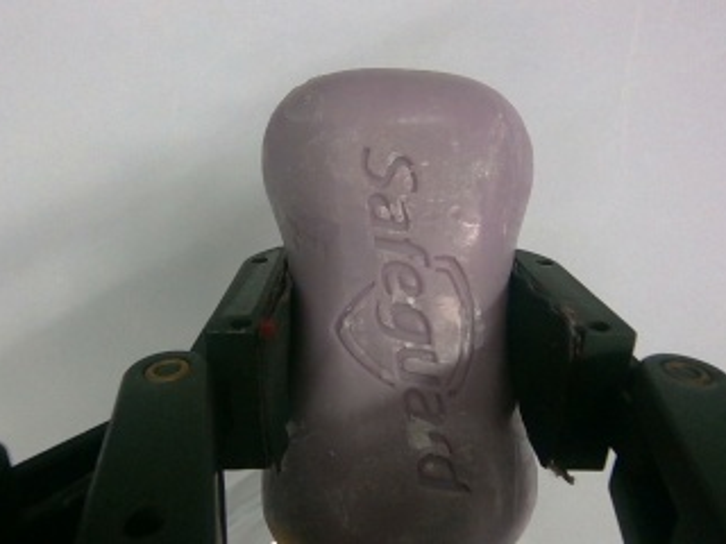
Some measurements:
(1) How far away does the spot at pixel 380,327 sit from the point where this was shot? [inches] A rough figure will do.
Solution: 3 in
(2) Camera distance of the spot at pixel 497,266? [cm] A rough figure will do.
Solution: 8 cm
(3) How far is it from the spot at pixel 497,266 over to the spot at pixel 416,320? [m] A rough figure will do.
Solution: 0.02 m
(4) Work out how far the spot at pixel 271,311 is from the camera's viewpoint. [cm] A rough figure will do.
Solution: 8 cm
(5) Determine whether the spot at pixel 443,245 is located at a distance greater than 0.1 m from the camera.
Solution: no
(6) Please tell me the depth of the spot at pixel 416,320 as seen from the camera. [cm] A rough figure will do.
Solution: 8 cm
